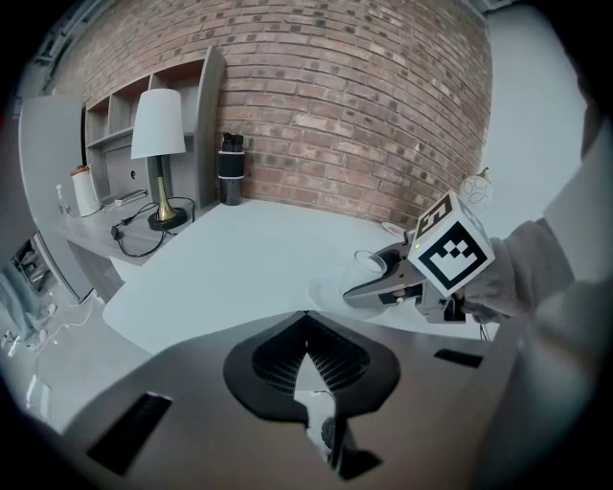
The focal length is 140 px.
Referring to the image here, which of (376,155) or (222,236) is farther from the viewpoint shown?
(376,155)

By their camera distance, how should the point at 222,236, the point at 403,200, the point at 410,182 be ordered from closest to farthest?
the point at 222,236, the point at 410,182, the point at 403,200

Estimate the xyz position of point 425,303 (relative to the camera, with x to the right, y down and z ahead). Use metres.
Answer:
(0.137, 0.069, 0.131)

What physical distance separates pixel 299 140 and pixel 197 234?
47.5cm

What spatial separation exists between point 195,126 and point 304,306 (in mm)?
597

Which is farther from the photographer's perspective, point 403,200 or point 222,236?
point 403,200

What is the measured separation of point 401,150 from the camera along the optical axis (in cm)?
48.8

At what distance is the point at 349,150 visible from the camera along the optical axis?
500 mm

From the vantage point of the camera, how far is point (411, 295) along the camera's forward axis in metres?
0.146

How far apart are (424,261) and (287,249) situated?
0.911 ft

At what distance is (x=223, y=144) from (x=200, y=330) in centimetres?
51.1

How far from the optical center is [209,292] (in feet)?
0.647

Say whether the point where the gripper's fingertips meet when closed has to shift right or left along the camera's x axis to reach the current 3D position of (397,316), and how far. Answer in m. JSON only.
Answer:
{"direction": "right", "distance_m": 0.160}

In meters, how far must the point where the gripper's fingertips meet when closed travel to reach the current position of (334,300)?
0.136

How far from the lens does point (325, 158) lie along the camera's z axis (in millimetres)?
517

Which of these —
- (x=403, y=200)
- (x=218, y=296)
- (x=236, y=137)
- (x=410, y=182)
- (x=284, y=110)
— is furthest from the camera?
(x=403, y=200)

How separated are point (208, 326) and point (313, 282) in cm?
18.2

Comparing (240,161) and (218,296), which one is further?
(240,161)

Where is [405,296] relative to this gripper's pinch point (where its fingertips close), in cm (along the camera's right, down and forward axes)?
(11.1, 1.0, 3.9)

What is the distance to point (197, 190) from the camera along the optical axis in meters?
0.434

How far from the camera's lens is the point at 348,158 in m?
0.517

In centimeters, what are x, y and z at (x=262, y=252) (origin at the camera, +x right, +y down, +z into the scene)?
(-9.6, 1.8, 31.3)

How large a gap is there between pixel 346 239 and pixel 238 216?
13.77 inches

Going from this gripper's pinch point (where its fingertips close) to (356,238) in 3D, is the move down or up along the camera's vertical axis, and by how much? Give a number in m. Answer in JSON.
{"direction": "up", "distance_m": 0.071}

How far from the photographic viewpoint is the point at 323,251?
0.365 m

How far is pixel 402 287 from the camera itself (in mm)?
137

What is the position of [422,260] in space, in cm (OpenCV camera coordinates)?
(10.5, 1.5, 10.9)
